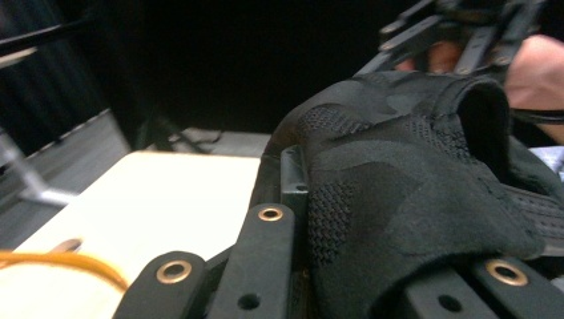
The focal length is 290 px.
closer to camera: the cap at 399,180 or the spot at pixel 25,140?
Looks like the cap at 399,180.

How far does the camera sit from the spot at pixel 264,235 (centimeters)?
6.7 cm from the camera.

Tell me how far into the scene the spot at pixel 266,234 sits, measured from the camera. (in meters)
The depth is 0.068 m.

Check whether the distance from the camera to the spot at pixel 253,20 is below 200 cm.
yes

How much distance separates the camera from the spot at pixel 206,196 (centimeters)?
I'd estimate 48.1 cm.

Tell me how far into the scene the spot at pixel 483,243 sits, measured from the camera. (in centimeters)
Maybe 6.0 cm.

